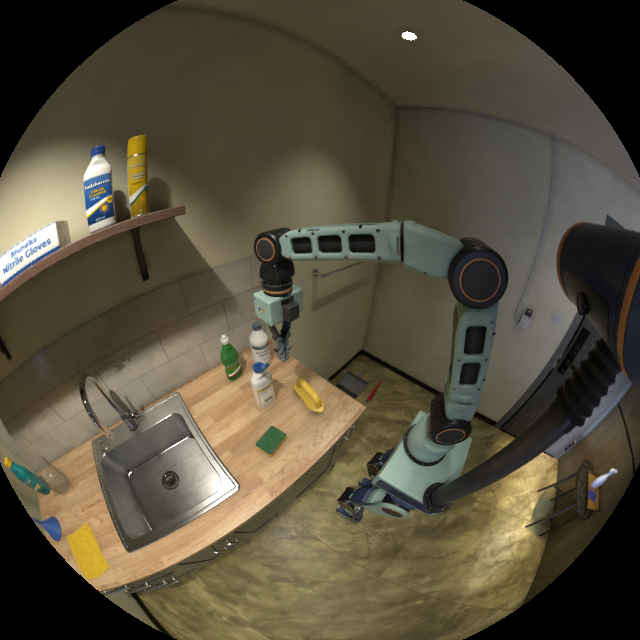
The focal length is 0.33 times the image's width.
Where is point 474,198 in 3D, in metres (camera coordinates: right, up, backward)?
(1.070, 0.842, -1.014)

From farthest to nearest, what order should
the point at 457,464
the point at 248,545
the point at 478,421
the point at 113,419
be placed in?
the point at 478,421
the point at 248,545
the point at 113,419
the point at 457,464

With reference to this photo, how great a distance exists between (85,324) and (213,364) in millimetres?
596

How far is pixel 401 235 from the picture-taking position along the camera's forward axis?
0.843ft

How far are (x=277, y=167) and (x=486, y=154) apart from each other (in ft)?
4.576

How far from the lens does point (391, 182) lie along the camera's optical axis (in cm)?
137.3

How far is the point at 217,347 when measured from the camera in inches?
33.83

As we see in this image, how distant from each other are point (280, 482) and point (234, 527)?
0.215 meters

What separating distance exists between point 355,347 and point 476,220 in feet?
5.371

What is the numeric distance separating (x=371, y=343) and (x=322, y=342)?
32.81 inches

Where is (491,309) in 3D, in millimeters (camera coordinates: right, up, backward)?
(245, 15, -232)

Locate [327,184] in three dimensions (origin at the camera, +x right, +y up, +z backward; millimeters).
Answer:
(39, 704, -942)

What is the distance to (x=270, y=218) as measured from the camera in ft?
2.634

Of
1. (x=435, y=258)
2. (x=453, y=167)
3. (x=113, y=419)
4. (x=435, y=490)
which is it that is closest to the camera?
(x=435, y=258)

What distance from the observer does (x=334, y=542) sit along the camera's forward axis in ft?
2.627

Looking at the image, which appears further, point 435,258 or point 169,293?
point 169,293

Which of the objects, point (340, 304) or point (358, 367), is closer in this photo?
point (340, 304)

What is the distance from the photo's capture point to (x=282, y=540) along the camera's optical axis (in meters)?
0.795

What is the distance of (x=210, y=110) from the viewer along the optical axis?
38.0 centimetres

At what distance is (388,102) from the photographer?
0.911 metres

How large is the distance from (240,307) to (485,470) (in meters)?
0.970

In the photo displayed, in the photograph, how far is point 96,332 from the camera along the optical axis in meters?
0.409

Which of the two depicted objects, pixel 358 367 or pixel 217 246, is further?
pixel 358 367
